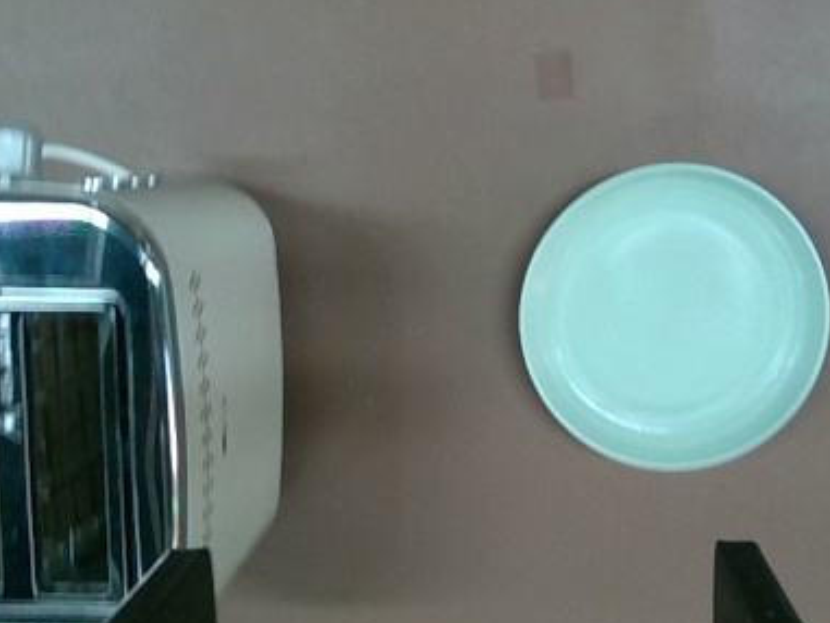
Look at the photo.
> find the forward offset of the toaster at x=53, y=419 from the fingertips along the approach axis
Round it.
24cm
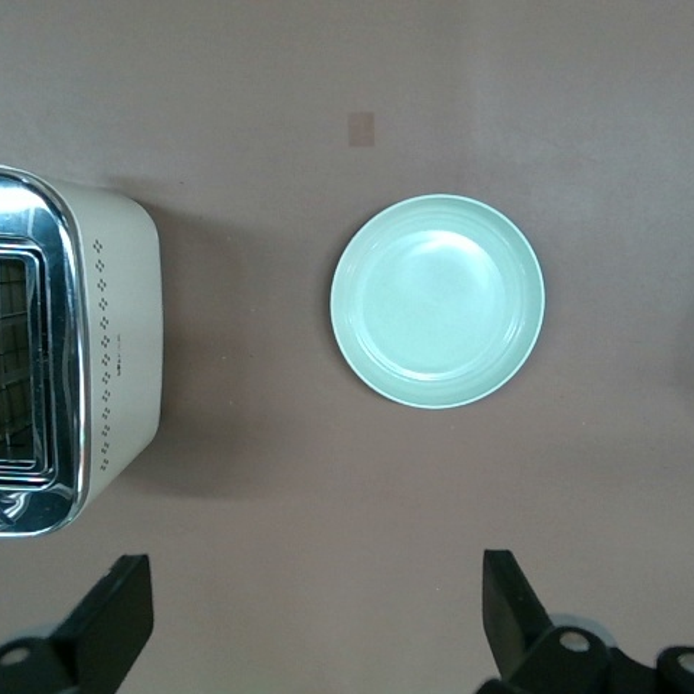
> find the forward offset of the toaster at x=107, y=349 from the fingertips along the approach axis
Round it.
24cm
